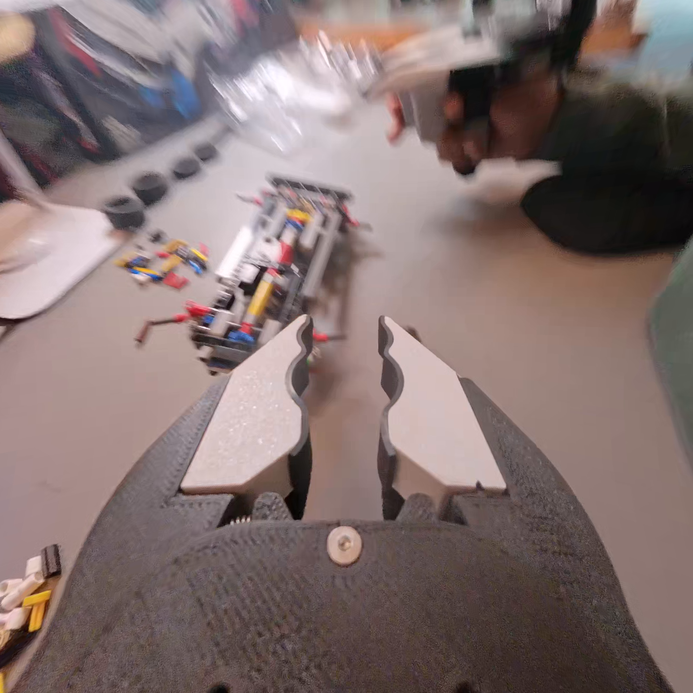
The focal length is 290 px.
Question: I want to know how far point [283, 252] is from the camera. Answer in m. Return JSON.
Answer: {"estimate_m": 0.234}

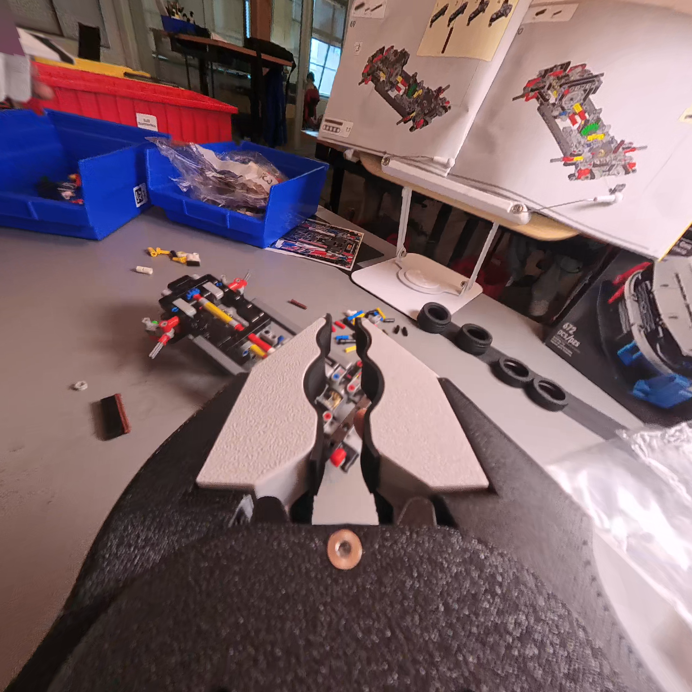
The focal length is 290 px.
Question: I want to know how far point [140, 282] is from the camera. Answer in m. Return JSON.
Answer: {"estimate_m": 0.363}

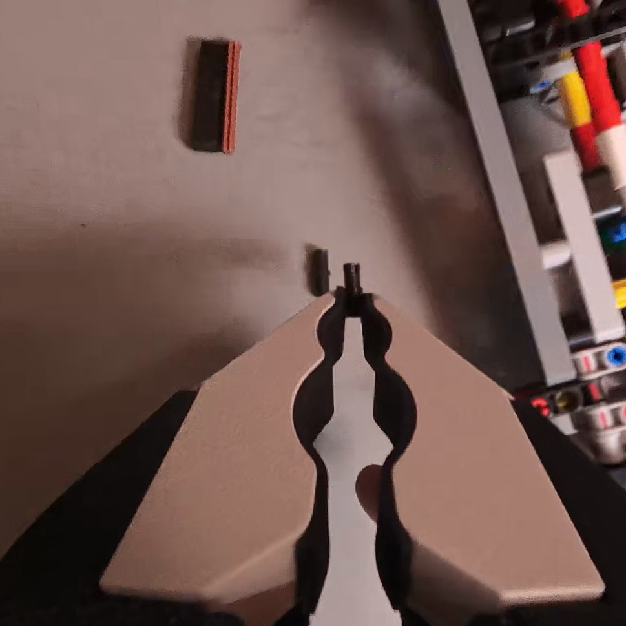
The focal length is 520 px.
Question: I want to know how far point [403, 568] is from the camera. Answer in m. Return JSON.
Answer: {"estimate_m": 0.069}

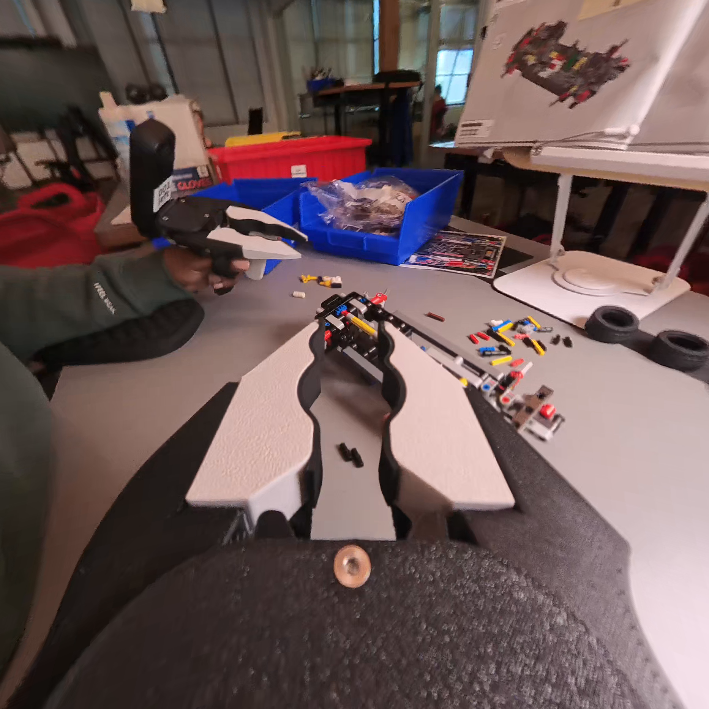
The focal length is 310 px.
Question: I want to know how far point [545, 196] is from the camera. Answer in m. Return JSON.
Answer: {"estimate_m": 1.948}

